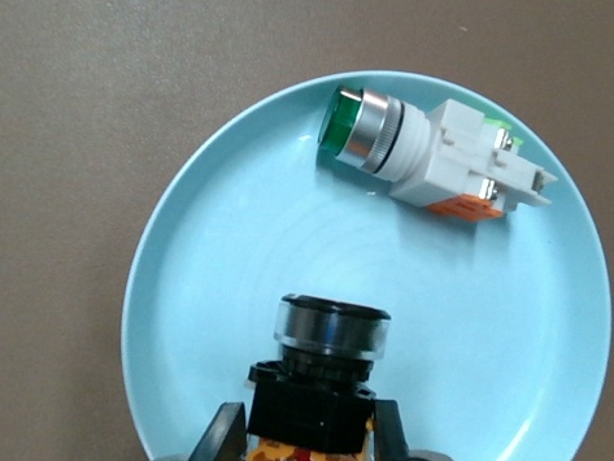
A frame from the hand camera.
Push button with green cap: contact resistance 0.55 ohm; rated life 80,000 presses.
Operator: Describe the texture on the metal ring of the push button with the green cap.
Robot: Fine knurled ridges
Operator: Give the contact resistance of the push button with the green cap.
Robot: 0.55 ohm
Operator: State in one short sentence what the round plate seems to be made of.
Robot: The plate seems to be made of smooth plastic.
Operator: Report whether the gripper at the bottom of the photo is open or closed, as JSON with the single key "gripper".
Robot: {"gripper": "open"}
Operator: From where this photo was taken, how far away is the spot at pixel 370,147? Roughly is fine. Reply in plain English.
Robot: Estimated at 7 inches.
Operator: Please tell me whether the spot at pixel 240,443 or the blue plate near 233,248 is farther from the camera. Reply in plain English.
Robot: The blue plate near 233,248, it's more distant.
